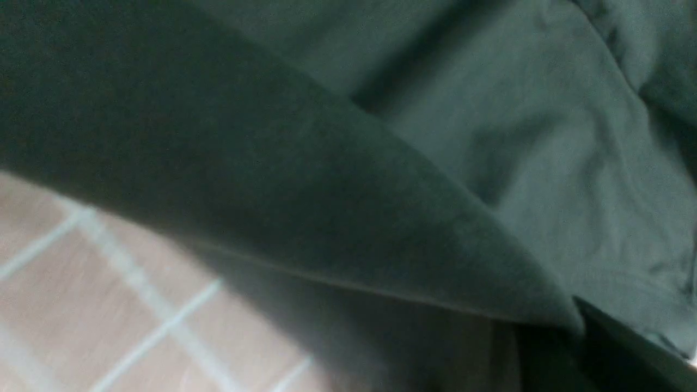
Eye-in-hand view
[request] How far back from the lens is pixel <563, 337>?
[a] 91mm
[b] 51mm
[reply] a
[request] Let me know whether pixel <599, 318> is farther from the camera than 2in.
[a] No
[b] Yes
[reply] b
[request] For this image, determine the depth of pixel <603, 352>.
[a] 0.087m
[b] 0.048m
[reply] a
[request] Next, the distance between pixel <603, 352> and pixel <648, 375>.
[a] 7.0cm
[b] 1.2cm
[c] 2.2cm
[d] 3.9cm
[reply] b
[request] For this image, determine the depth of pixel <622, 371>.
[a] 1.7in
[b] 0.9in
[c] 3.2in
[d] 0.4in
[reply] c
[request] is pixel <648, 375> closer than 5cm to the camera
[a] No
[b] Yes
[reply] a
